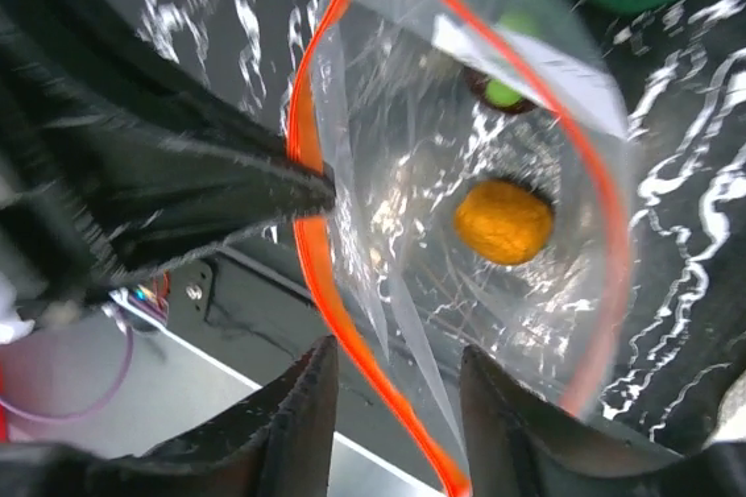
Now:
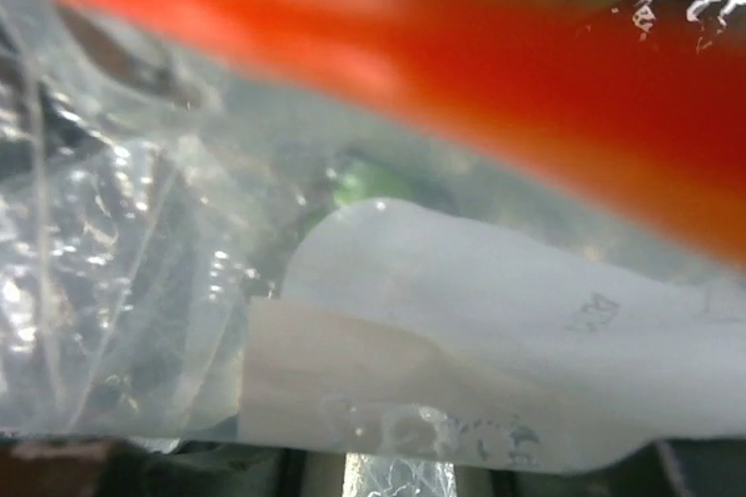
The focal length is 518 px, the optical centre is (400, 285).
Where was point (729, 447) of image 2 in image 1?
on the gripper
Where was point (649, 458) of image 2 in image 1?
on the gripper
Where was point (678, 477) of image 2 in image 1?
on the gripper
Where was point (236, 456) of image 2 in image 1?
on the gripper
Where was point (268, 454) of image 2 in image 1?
on the gripper
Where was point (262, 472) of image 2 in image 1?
on the gripper
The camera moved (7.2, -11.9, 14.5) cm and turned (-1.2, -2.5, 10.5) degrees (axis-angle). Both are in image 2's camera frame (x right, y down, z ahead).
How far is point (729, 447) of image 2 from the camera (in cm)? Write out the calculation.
Match in image 1: it moves with the camera, so can't triangulate
Depth by eye ≈ 3.4 cm
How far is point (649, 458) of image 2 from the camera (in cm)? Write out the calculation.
Match in image 1: it moves with the camera, so can't triangulate
Depth by eye ≈ 3.6 cm
